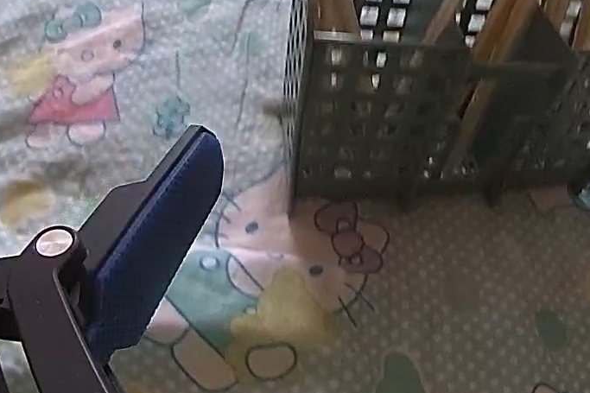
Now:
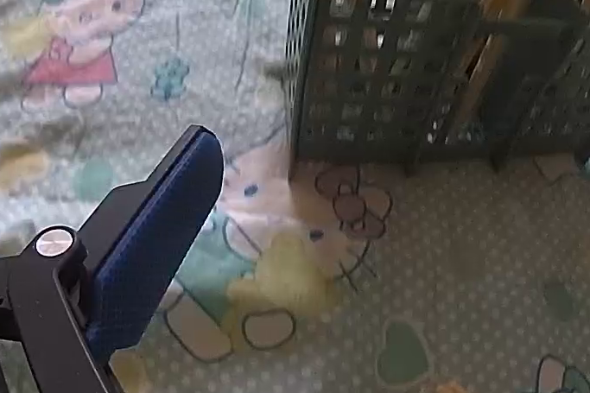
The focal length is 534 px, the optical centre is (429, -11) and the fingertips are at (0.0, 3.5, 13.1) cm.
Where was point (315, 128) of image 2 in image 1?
[313, 167]
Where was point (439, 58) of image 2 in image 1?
[432, 99]
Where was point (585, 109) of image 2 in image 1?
[577, 143]
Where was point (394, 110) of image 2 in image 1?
[389, 148]
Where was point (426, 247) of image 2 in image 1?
[422, 280]
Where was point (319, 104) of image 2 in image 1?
[316, 145]
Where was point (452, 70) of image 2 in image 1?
[445, 110]
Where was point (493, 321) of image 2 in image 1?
[487, 351]
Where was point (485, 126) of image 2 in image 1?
[479, 161]
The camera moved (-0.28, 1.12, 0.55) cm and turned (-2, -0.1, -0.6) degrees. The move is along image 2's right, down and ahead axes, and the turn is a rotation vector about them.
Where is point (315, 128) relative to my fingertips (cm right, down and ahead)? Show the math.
Same point in image 1: (313, 167)
Lens distortion: too large to triangulate
Depth by eye ≈ 22.2 cm
Right of the camera ≈ -4.9 cm
Down from the camera ≈ 6.0 cm
Offset = (right, down, depth) − fingertips = (-4.9, 6.0, 22.2) − (0.0, 3.5, 13.1) = (-4.9, 2.5, 9.1) cm
Between the fingers? no
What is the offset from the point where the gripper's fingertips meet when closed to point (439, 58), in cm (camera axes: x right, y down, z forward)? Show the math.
Same point in image 1: (432, 99)
Lens distortion: too large to triangulate
Depth by eye ≈ 21.0 cm
Right of the camera = (x − centre x) × depth / focal length = (439 − 429) × 21.0 / 534 = 0.4 cm
Down from the camera = (y − centre y) × depth / focal length = (58 − (-11)) × 21.0 / 534 = 2.7 cm
Offset = (right, down, depth) − fingertips = (0.4, 2.7, 21.0) − (0.0, 3.5, 13.1) = (0.4, -0.8, 7.9) cm
Between the fingers? no
